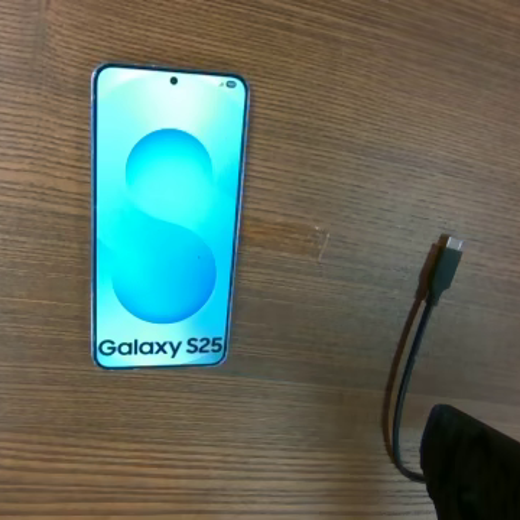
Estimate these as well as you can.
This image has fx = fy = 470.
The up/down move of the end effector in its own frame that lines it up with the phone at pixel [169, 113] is 40 mm up.
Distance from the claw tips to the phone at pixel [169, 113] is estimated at 150 mm.
